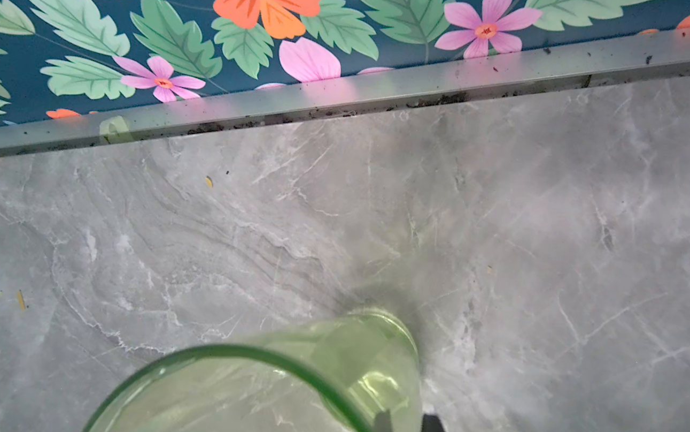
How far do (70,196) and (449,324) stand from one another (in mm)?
319

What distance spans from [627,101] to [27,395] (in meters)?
0.46

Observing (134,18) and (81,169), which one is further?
(81,169)

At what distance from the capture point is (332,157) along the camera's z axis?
250mm

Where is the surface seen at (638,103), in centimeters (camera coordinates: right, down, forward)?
(16.6, -6.0, 18.3)

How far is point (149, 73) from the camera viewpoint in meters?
0.30

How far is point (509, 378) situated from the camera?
18.4cm

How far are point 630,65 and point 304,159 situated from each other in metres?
0.22

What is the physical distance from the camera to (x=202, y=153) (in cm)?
29.2

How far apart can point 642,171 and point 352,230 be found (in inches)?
6.68

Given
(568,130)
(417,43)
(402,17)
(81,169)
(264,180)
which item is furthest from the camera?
(81,169)

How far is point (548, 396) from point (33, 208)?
0.41 m

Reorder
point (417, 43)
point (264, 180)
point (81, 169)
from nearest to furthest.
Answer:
point (417, 43), point (264, 180), point (81, 169)

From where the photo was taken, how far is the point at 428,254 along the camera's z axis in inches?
8.40

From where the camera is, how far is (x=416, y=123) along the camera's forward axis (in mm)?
231

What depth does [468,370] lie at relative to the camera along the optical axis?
19.3cm

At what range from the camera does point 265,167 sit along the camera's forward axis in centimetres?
26.8

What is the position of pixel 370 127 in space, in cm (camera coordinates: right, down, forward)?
(1.9, -5.5, 24.3)

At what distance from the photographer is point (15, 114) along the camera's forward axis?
1.269ft

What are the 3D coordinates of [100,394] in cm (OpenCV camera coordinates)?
(-17.2, 12.0, 28.5)

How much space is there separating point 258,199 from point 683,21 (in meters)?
0.29

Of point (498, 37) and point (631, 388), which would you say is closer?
point (631, 388)

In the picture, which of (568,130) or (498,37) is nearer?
(568,130)
